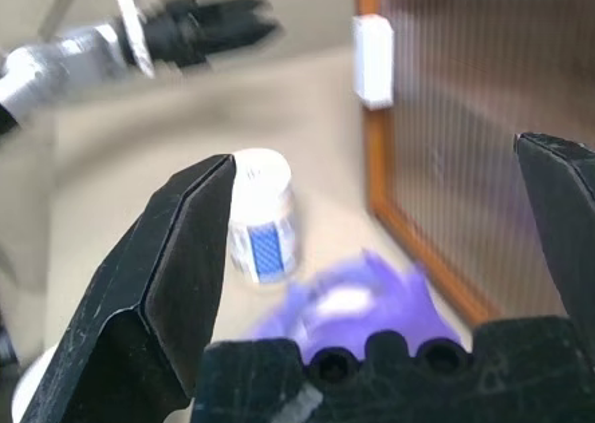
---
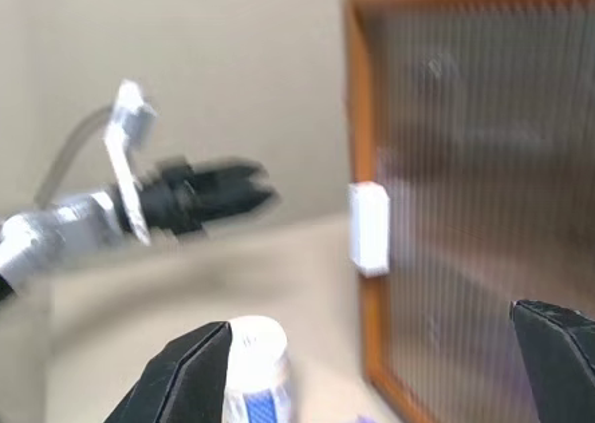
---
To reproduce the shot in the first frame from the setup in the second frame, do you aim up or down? down
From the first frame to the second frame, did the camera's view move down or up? up
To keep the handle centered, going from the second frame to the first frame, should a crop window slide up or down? up
